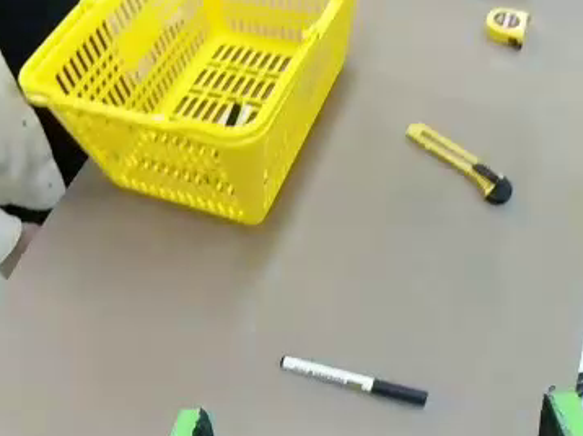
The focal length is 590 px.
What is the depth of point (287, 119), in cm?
54.2
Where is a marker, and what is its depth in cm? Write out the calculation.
Location: (352, 383)
Endpoints: (280, 362), (425, 399)
Size in the image = √((425 - 280)² + (399 - 362)²) = 150 px
Physical size ≈ 13.7 cm
Depth = focal length · physical size / size in the image = 590 · 13.7 / 150 = 53.9 cm
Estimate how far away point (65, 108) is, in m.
0.464
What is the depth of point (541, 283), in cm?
58.7
